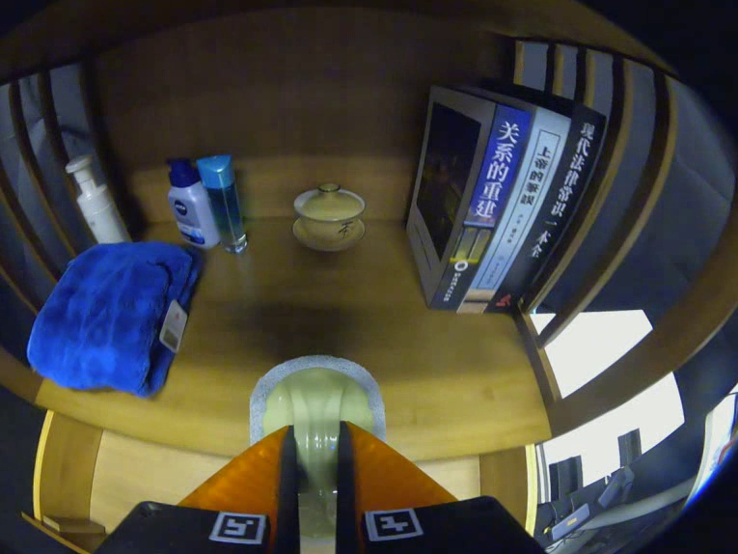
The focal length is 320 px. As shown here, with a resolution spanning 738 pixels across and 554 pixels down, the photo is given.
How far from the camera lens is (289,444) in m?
0.11

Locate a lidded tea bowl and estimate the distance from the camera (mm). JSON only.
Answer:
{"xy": [330, 218], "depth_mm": 372}

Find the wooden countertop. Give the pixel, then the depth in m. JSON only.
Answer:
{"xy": [366, 323], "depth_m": 0.332}

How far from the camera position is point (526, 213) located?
0.836 feet

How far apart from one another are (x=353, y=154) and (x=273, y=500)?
0.43 metres

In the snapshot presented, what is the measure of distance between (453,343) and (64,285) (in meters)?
0.44

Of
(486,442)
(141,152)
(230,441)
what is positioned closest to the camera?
(230,441)

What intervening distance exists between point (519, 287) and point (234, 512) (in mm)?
345

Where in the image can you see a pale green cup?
(317, 406)

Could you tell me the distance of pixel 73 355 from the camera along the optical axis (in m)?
0.19

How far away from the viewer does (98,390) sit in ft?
0.70

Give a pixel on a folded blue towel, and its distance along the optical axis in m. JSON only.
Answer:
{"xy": [111, 318], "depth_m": 0.222}

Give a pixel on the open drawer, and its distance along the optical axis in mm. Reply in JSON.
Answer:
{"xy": [146, 471], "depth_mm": 252}

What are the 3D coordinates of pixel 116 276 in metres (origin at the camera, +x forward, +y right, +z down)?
(0.255, -0.262, -0.008)

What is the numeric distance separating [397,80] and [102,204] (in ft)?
1.37

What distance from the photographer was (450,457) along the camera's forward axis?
0.23m

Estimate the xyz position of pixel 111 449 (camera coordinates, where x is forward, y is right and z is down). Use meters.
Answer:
(0.258, -0.344, 0.268)

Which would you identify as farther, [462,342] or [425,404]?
[462,342]

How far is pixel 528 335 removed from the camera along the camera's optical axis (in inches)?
12.64

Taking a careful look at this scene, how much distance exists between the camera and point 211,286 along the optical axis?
351mm

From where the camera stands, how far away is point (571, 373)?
46.5cm
